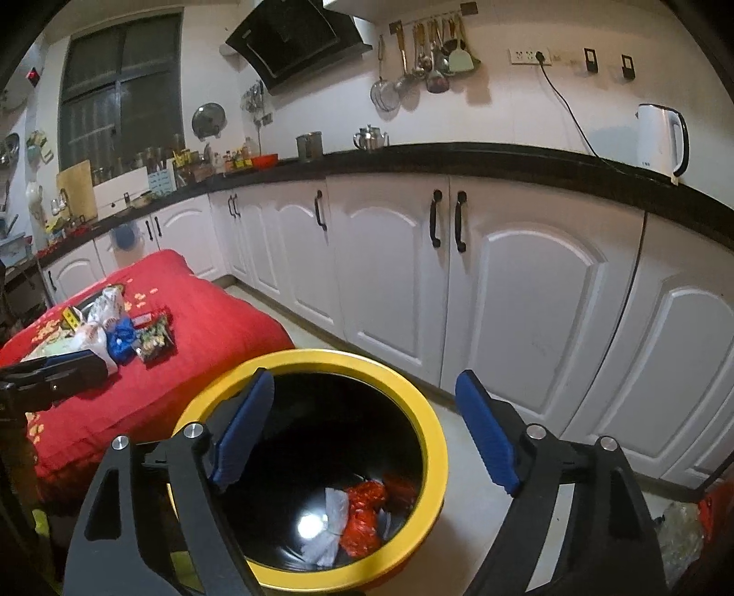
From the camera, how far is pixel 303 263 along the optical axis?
103.6 cm

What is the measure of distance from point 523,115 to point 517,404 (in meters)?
0.94

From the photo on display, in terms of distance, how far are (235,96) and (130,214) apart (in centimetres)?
141.0

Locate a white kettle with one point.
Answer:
(659, 138)

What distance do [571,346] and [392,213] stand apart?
1.651 ft

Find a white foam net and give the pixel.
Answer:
[330, 505]

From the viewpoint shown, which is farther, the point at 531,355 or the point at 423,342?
the point at 423,342

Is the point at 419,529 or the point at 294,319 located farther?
the point at 294,319

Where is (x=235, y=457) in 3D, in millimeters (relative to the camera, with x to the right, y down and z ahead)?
(-43, 52, 75)

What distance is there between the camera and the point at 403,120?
1063 mm

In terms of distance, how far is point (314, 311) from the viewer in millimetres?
1143

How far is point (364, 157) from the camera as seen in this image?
0.61 meters

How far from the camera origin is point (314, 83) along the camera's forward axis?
1.27m

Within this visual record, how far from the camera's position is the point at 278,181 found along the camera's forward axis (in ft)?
3.02

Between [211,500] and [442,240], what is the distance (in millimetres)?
600

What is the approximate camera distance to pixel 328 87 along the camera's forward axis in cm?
122.5

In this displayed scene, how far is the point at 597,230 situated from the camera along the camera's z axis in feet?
1.12

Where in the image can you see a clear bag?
(683, 531)

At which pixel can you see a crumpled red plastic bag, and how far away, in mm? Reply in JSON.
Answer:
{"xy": [365, 510], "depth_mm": 339}

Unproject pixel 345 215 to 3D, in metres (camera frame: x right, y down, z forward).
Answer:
(-0.056, -0.240, 0.765)

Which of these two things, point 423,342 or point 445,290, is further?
point 423,342
